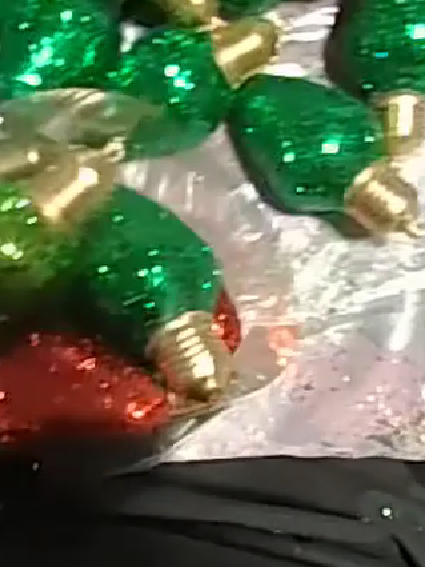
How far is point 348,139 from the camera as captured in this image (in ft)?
1.297

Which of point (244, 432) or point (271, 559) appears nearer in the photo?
point (271, 559)

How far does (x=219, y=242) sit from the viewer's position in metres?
0.434

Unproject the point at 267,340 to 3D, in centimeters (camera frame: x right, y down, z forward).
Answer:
(2.5, 2.7, 42.4)

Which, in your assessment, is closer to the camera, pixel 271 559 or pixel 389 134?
pixel 271 559

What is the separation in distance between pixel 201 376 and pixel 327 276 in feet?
0.435

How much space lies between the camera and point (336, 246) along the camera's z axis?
0.433 m

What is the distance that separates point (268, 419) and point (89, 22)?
7.69 inches

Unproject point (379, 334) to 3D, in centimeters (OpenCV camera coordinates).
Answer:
(7.6, 2.4, 42.3)

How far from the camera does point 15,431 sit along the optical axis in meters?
0.320

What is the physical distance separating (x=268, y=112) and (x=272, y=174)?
27 mm

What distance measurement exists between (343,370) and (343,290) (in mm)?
37

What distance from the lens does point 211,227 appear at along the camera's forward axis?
43.4 centimetres

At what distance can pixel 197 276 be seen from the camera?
342 mm

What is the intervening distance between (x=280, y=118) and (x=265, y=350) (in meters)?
0.105

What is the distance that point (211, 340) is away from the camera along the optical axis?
32.8 cm

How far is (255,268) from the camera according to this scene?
432 mm

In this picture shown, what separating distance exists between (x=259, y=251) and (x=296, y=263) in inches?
0.73

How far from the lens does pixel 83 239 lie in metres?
0.328

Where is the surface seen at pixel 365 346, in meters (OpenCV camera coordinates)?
(0.070, 0.030, 0.422)
